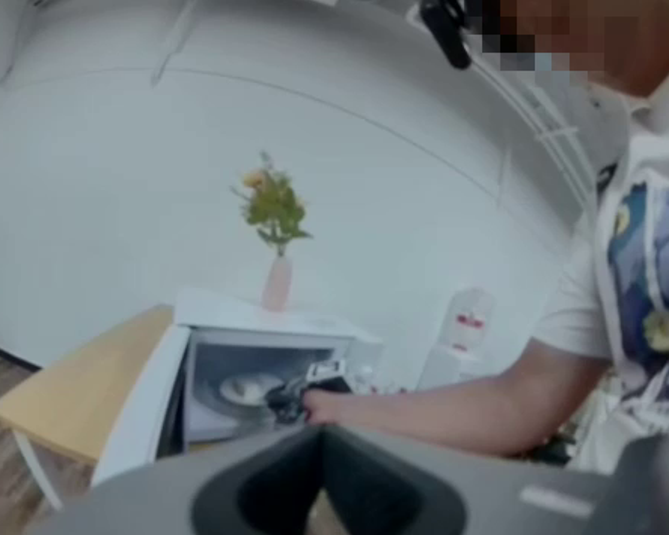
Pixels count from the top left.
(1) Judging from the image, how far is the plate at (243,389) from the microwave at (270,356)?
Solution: ~16.5 centimetres.
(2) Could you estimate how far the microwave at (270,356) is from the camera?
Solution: ~60.4 centimetres.
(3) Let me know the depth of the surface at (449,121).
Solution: ~157.0 centimetres.
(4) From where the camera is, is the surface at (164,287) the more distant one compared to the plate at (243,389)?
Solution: Yes.
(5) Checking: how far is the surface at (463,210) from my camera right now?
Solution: ~160.7 centimetres.
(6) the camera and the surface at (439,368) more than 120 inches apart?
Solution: No.
